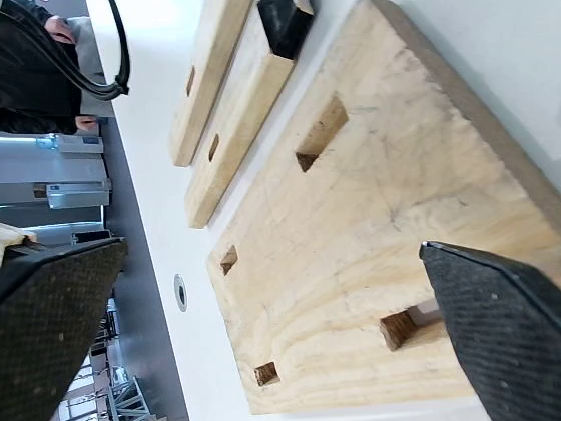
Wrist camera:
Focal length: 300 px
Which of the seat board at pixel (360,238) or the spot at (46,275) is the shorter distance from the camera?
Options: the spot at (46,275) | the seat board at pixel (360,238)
the spot at (46,275)
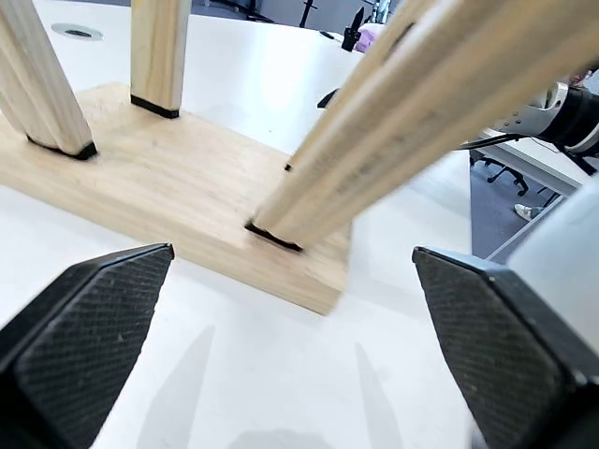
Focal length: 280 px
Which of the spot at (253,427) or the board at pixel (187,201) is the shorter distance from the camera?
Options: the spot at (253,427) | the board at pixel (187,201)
the spot at (253,427)
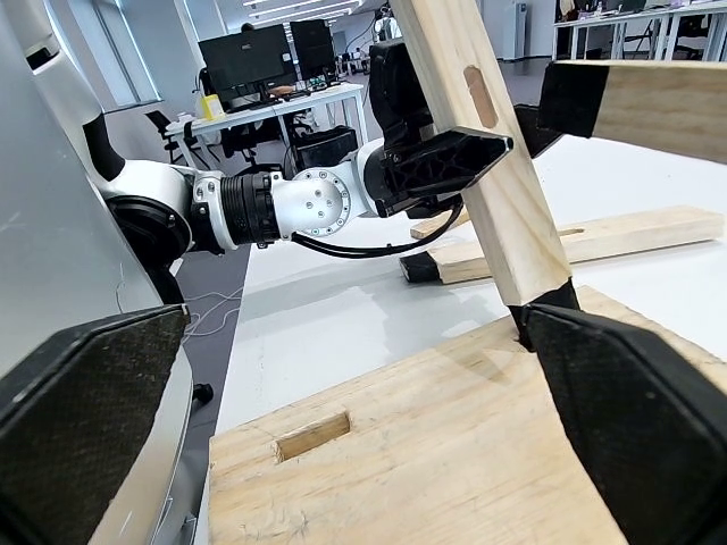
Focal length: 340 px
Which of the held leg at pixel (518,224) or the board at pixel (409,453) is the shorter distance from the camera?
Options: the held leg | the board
the board
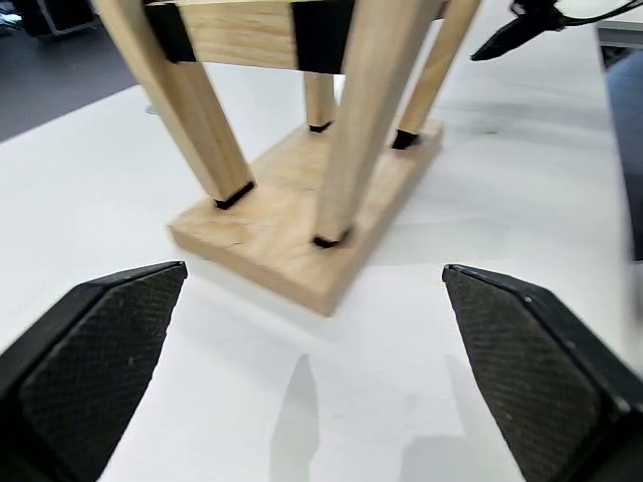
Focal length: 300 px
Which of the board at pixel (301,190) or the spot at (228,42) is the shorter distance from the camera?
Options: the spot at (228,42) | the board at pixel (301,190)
the spot at (228,42)
